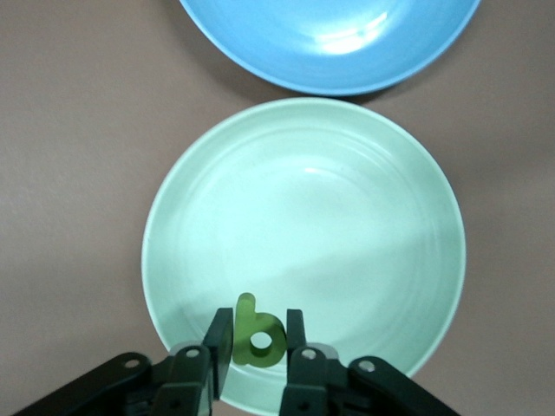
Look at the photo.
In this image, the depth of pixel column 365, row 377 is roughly 104 millimeters.
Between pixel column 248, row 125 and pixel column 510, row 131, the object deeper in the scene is pixel column 510, row 131.
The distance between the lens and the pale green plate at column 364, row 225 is 220 millimeters.
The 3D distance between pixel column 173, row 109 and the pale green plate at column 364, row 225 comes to 143 millimeters.
